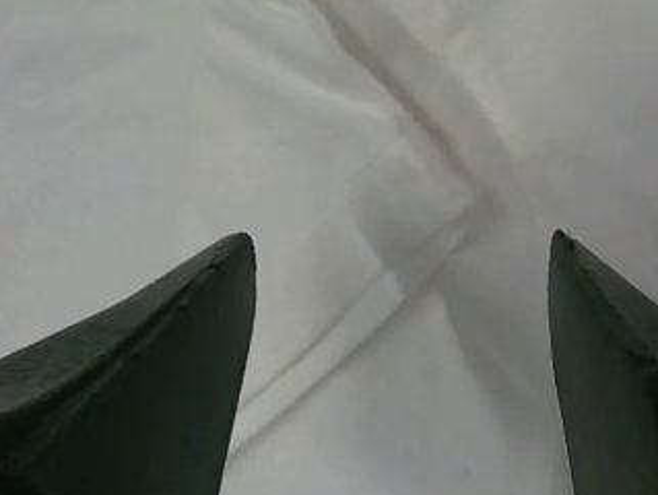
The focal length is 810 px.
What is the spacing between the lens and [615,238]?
0.609 feet

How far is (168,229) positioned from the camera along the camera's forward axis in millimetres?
215

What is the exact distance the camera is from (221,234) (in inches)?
8.32

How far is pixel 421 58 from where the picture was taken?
7.00 inches

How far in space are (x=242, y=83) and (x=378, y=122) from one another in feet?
0.109

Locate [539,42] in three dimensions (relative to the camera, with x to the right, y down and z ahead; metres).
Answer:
(0.046, -0.045, 0.170)

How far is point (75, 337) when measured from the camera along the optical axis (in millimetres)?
103

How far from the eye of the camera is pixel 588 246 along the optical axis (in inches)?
7.42

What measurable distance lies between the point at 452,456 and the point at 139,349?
0.478 ft

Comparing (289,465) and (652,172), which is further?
(289,465)

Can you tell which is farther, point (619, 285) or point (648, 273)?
point (648, 273)

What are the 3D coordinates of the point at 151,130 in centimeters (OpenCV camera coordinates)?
(-4.3, -2.9, 20.3)

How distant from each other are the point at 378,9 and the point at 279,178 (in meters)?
0.049

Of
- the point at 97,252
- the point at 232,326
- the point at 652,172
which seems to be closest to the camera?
the point at 232,326

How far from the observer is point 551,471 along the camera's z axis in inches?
8.62

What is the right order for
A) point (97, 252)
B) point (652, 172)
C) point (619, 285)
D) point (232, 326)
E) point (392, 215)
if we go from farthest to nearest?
point (97, 252) → point (392, 215) → point (652, 172) → point (232, 326) → point (619, 285)

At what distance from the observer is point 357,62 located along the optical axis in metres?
0.182

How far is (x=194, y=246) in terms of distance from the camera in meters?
0.215

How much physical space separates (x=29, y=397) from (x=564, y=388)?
0.263 feet

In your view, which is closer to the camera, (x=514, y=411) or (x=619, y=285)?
(x=619, y=285)

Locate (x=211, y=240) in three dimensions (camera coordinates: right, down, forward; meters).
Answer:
(-0.029, -0.002, 0.213)

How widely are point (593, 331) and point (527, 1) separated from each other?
0.089 m
